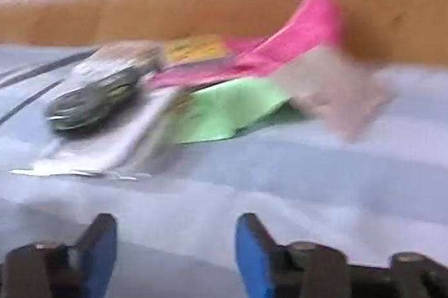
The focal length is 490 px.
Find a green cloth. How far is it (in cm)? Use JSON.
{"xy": [219, 111], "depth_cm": 32.7}
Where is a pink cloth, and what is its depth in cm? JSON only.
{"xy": [316, 23], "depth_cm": 44.1}
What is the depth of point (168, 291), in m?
0.206
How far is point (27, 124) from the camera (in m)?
0.377
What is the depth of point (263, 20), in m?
0.527
